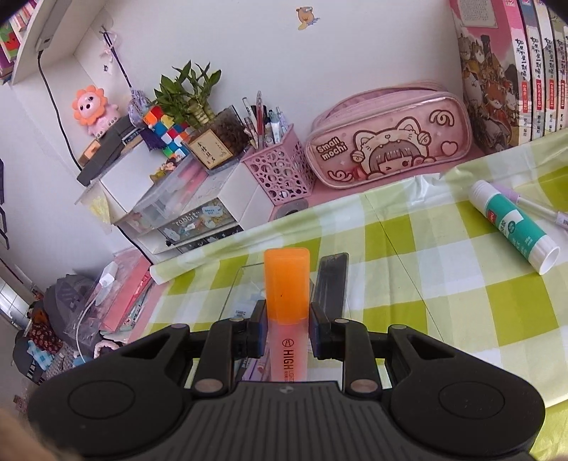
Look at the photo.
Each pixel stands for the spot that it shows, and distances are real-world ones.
<question>Measure the straight-line distance from the spot at pixel (317, 93) to the spot at pixel (483, 245).</question>
<answer>The distance of the spot at pixel (317, 93) from the spot at pixel (483, 245) is about 12.4 in.</answer>
<question>distance camera the spot at pixel (131, 400)</question>
<answer>The camera sees the spot at pixel (131, 400) at a depth of 1.8 in.</answer>
<question>Where along the depth axis is the spot at pixel (225, 23), counting from the camera?</question>
<answer>The spot at pixel (225, 23) is at a depth of 11.3 in.</answer>
<question>Can you tell how far the spot at pixel (216, 224) is from the camera?</question>
<answer>The spot at pixel (216, 224) has a depth from the camera of 14.6 in.</answer>
<question>What is the distance between the spot at pixel (274, 321) and the spot at pixel (216, 224), measured point to point?</question>
<answer>The 3D distance between the spot at pixel (274, 321) and the spot at pixel (216, 224) comes to 10.8 in.</answer>
<question>Calculate the distance from the spot at pixel (225, 23) to the spot at pixel (131, 400).</question>
<answer>The real-world distance between the spot at pixel (225, 23) and the spot at pixel (131, 400) is approximately 17.7 in.</answer>
